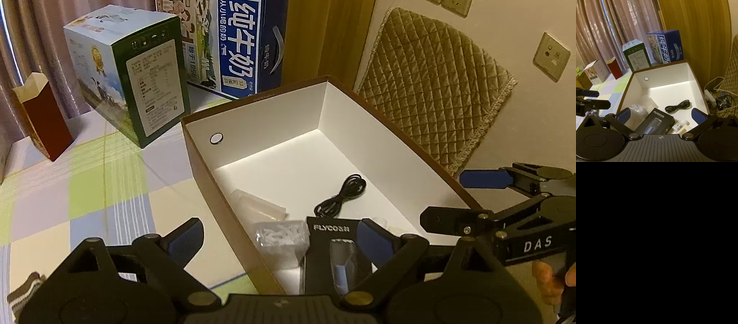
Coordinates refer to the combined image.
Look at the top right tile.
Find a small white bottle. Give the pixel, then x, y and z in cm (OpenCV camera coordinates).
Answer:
(680, 124), at (7.0, 13.3, 25.6)

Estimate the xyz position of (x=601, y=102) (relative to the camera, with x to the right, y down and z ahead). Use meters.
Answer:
(-0.106, 0.040, 0.153)

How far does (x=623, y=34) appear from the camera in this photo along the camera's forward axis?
129.4 cm

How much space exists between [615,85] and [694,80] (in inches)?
20.54

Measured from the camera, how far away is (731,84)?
0.536m

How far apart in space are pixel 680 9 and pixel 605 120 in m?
0.645

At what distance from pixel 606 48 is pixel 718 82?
171.9 cm

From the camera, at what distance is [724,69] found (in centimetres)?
67.7

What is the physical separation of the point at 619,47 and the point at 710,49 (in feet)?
4.393

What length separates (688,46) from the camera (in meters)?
0.595

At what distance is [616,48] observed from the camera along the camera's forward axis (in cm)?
140.7

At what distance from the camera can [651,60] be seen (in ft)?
2.516

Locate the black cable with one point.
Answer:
[678, 106]

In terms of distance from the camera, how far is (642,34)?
1.265m

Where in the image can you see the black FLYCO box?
[656, 123]

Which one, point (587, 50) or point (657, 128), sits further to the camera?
point (587, 50)

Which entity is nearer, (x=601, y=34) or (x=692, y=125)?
(x=692, y=125)

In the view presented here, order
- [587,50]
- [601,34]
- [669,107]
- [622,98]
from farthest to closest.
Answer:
[587,50], [601,34], [669,107], [622,98]

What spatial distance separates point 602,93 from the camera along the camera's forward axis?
57.8cm

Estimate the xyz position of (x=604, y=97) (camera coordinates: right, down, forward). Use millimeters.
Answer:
(-339, 104, 531)
